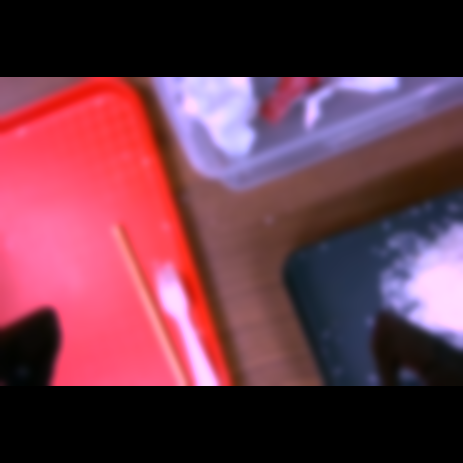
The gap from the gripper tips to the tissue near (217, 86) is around 24.9 cm.
